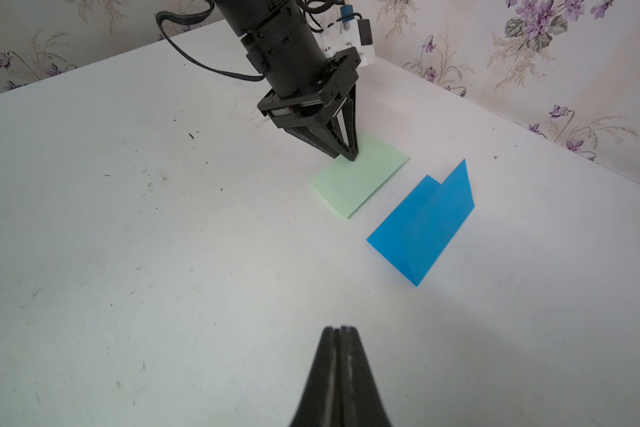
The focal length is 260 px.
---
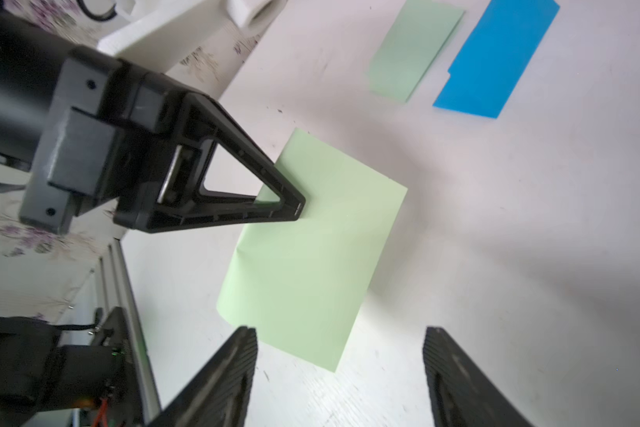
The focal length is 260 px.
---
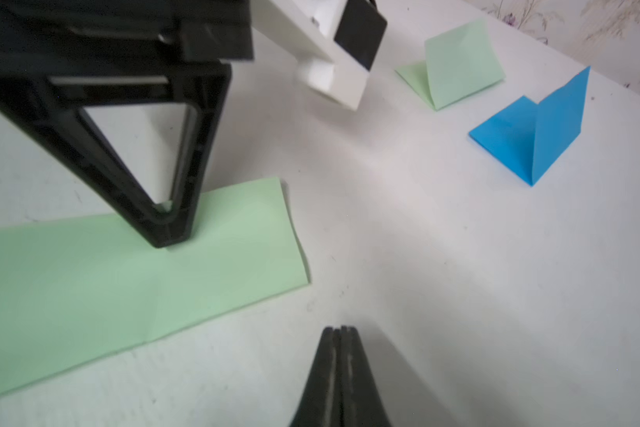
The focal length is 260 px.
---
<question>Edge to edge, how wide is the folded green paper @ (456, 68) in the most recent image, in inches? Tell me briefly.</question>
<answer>2.4 inches, roughly.</answer>
